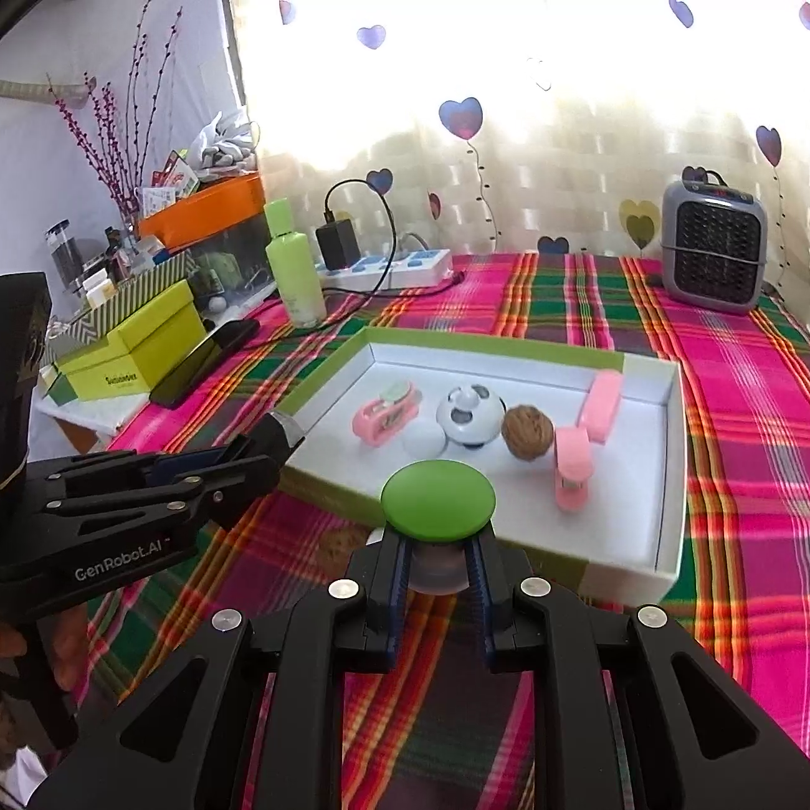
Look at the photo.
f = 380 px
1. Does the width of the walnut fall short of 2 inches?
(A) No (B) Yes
B
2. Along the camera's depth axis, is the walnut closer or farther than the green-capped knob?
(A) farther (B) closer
A
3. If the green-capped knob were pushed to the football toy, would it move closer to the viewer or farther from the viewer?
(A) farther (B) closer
A
